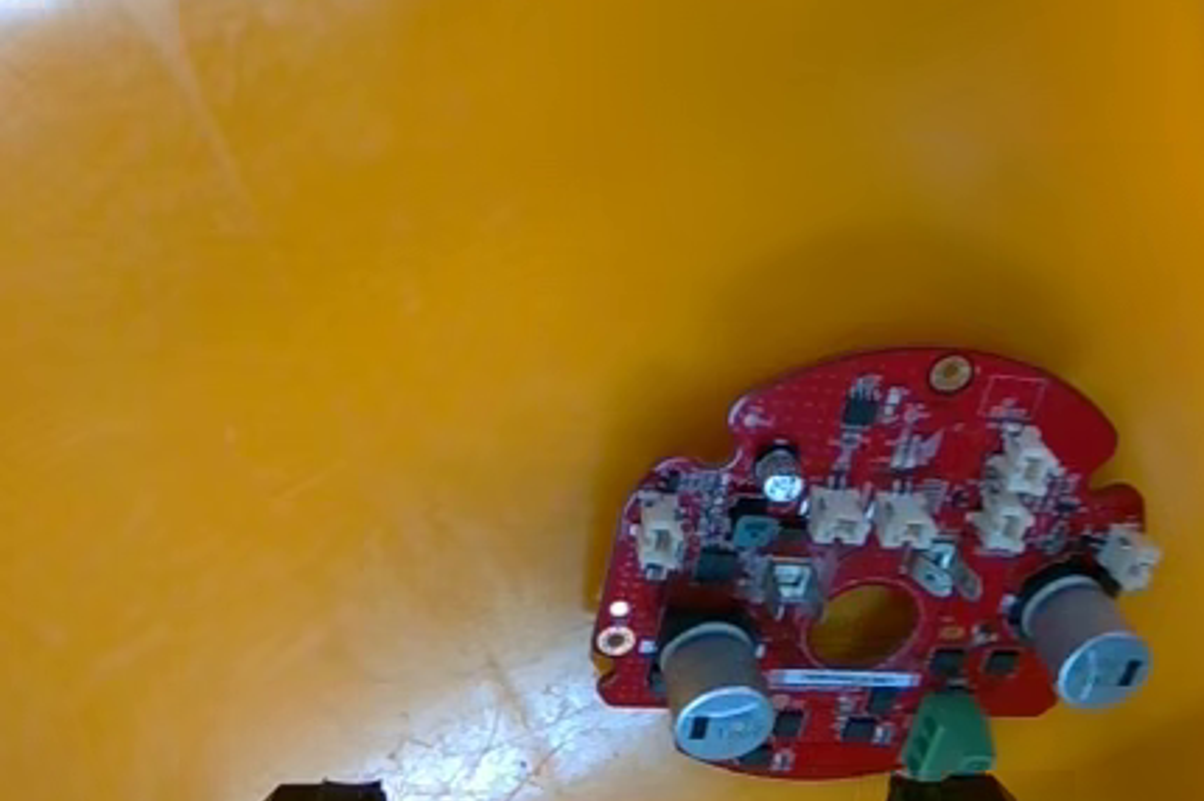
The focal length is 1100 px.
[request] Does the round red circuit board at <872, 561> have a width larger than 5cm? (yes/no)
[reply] yes
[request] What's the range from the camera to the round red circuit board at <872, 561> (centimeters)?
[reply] 18.0cm
